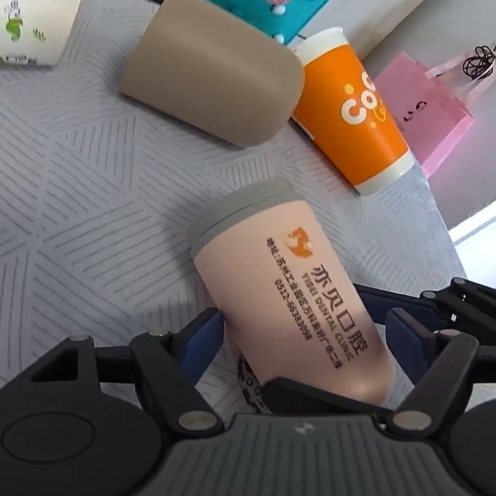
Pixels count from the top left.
direct distance the orange cup at (342, 113)–the tan cup at (203, 67) (millimetres): 129
the orange cup at (342, 113) grip opening (millimetres): 67
farther object (the pink bag | the white cup at (24, 25)): pink bag
dist the white cup at (24, 25) to the pink bag at (432, 115) (millimetres): 898
